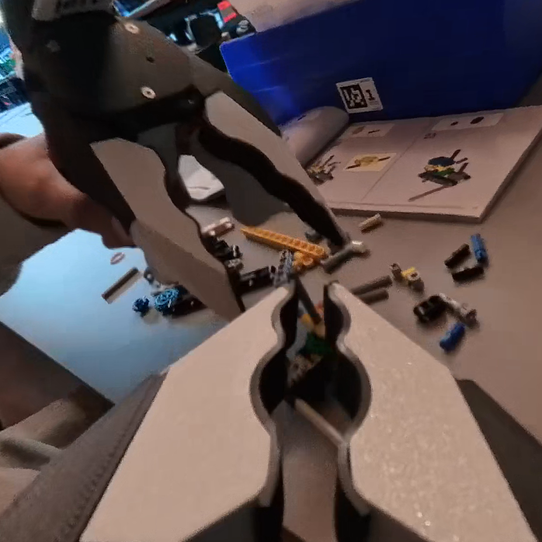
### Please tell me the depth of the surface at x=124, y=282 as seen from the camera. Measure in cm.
43.6 cm, roughly.

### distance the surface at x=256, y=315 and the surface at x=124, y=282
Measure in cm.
34.5 cm

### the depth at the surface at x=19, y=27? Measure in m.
Close to 0.242 m.

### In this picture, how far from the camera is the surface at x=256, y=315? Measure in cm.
The camera is 11.5 cm from the surface at x=256, y=315.

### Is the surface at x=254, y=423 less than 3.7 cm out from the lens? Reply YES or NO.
NO.

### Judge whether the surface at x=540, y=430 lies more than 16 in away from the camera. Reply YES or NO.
NO.

